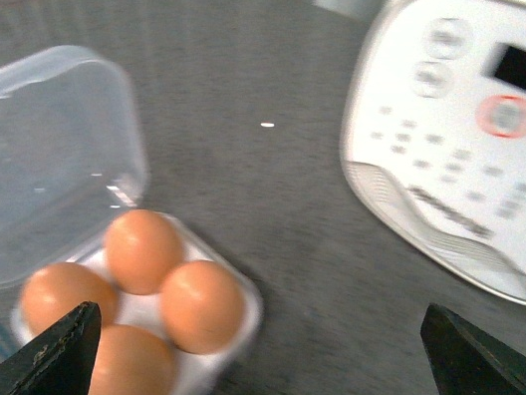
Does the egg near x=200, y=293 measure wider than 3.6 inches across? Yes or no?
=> No
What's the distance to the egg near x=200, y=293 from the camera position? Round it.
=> Approximately 7 inches
